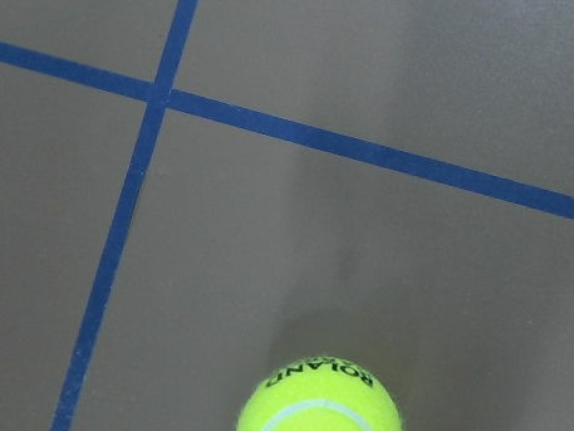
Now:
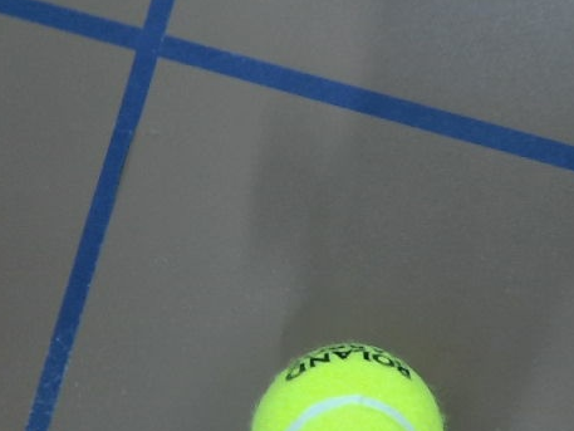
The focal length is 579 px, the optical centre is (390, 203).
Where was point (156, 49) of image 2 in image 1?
[164, 101]
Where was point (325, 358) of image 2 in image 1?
[300, 369]
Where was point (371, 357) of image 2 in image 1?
[338, 368]
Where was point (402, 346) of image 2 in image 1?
[374, 359]
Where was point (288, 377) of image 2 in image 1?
[267, 385]
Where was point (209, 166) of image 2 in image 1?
[207, 202]
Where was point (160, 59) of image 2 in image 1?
[168, 110]
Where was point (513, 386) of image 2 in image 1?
[472, 396]
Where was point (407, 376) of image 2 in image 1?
[369, 384]
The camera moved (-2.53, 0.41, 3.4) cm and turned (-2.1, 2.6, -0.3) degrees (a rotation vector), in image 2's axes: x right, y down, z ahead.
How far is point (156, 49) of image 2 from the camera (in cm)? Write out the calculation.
Match in image 1: (164, 101)
Lens distortion: small
Corrected for the turn = (164, 101) rotated by (2.1, -2.6, 0.3) degrees = (132, 75)
Disparity in y = 75 - 49 = 26 px
Pixels from centre = 75 - 203 = -128 px
Depth = (focal length * move down - pixels from centre * move ahead) / disparity = (579 * 0.41 - (-128) * 3.4) / 26 = (237.39 - (-435.2)) / 26 = 672.59 / 26 = 25.9 cm
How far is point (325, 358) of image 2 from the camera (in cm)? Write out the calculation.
Match in image 1: (300, 369)
Lens distortion: small
Corrected for the turn = (300, 369) rotated by (2.1, -2.6, 0.3) degrees = (273, 347)
Disparity in x = 273 - 325 = -52 px
Pixels from centre = 273 - 390 = -117 px
Depth = (focal length * move right - pixels from centre * move ahead) / disparity = (579 * (-2.53) - (-117) * 3.4) / (-52) = (-1464.87 - (-397.8)) / (-52) = -1067.07 / (-52) = 20.5 cm
